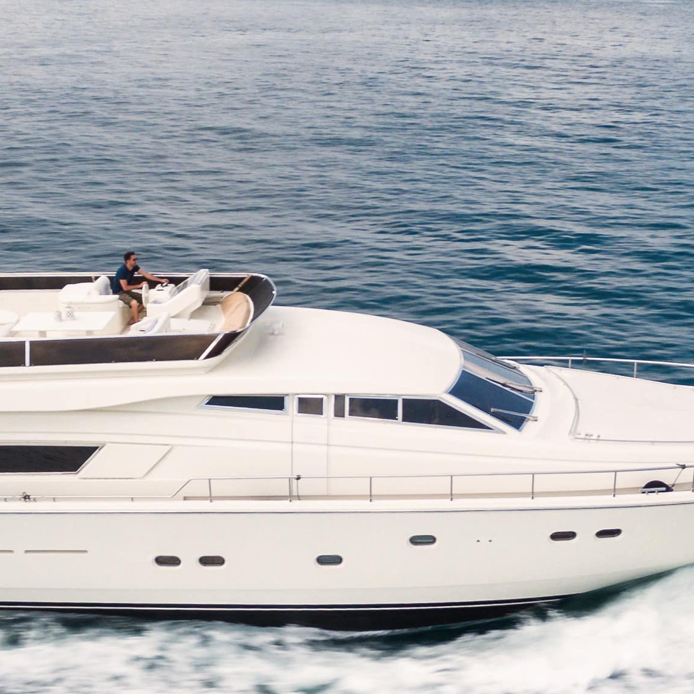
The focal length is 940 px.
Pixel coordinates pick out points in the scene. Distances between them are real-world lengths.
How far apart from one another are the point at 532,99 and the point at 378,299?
32987mm

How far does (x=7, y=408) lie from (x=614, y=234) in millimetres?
20028

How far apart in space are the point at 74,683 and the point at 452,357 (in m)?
5.69

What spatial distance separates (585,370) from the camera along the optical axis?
14030mm

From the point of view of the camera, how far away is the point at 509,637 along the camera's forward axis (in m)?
10.8

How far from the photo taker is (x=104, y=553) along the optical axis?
10584mm

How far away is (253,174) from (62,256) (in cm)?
1126

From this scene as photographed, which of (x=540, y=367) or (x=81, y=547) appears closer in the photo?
(x=81, y=547)

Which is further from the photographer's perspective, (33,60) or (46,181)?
(33,60)

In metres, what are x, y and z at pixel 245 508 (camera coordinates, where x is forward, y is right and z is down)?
(10.13, -1.09, 1.74)

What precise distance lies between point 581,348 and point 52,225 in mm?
17479

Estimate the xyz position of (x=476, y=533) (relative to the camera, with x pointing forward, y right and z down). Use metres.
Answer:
(10.30, 1.43, 2.06)

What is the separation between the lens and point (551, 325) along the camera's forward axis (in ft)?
65.2

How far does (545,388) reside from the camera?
39.7 feet

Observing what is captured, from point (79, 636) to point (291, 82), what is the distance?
51.6m

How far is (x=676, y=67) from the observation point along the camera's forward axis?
63.8 meters

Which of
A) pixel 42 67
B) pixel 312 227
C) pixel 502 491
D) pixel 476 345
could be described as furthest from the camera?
pixel 42 67

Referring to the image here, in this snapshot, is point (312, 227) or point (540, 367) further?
point (312, 227)

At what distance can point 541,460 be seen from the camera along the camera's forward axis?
34.8 ft

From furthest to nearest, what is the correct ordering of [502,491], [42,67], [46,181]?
[42,67] → [46,181] → [502,491]

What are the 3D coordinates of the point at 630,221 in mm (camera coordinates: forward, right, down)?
(27866, 8458, -3747)

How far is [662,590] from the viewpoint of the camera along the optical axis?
10956 mm

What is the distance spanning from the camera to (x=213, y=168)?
119ft
